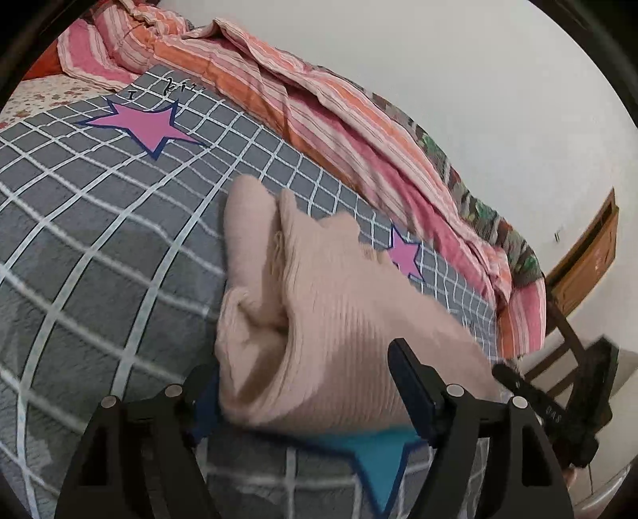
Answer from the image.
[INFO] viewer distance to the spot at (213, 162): 0.251 m
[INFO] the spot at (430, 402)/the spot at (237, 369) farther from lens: the spot at (237, 369)
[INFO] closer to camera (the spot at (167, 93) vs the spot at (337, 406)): the spot at (337, 406)
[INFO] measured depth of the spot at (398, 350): 0.101 m
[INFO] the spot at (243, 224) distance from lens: 0.163 m
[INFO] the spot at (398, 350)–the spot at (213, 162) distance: 0.276 m
